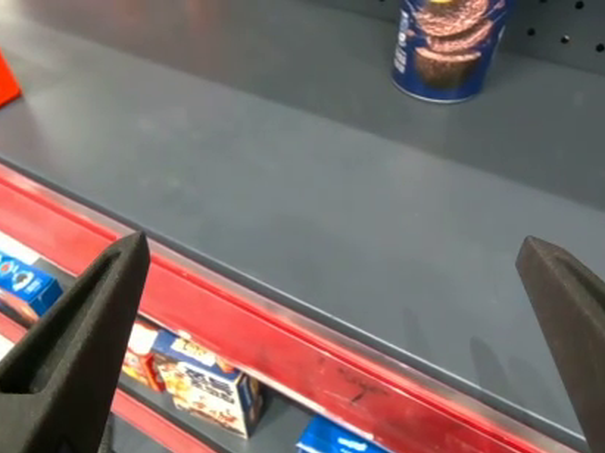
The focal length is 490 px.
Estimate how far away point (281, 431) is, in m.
0.533
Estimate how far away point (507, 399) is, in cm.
20.1
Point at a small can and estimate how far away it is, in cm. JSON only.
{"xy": [449, 28], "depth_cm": 30.3}
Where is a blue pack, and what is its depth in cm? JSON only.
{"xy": [18, 286], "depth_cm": 52.5}
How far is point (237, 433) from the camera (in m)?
0.531
